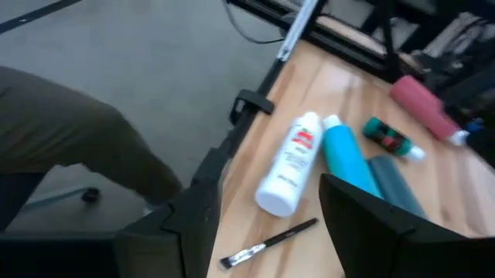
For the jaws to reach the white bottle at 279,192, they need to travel 2.4 cm right, 9.2 cm down and 13.8 cm forward.
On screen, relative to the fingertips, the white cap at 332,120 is higher.
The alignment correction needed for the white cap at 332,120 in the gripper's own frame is 11.7 cm right and 4.9 cm down.
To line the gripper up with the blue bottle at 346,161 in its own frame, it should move 12.0 cm right and 8.8 cm down.
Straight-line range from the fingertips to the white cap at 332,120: 29.5 cm.
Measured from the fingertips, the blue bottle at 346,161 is 25.4 cm away.
